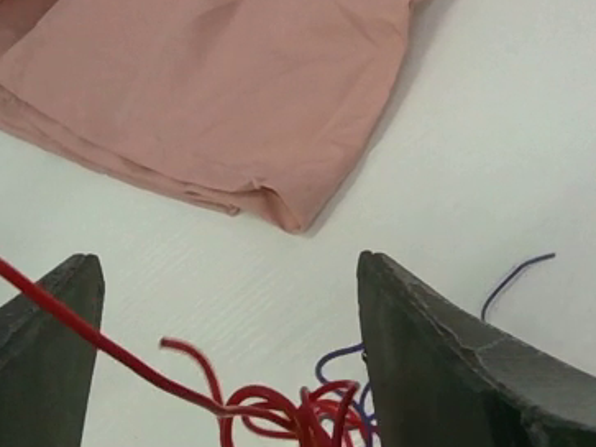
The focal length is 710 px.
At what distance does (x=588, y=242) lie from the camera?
0.35 m

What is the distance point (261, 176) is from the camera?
1.288 feet

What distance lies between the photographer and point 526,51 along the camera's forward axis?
0.41m

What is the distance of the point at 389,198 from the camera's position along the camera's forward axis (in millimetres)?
390

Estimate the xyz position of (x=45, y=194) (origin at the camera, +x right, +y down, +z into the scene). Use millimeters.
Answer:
(-170, -19, 461)

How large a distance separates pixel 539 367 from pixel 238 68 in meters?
0.39

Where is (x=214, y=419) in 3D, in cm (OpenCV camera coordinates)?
(-4.3, 9.9, 36.1)

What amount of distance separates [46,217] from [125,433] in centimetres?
15.7

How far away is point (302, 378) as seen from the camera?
0.36 m

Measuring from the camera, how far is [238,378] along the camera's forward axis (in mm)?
367

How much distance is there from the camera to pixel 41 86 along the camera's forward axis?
0.49m

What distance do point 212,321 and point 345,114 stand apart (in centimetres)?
14.0

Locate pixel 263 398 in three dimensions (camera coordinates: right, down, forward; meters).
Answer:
(-0.018, 0.086, 0.357)

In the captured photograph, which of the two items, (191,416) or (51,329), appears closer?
(51,329)

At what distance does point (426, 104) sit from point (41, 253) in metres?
0.25

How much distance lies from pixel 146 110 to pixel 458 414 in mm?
397

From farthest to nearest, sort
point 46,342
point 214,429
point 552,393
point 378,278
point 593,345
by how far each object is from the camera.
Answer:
point 214,429 > point 593,345 > point 378,278 > point 46,342 > point 552,393

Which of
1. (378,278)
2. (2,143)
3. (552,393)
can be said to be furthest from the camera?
(2,143)

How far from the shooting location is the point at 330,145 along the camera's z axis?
400 mm

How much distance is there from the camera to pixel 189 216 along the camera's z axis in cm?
42.1

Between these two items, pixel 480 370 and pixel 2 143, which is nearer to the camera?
pixel 480 370

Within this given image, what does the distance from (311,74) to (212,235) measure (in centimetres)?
11.4

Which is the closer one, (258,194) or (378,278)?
(378,278)
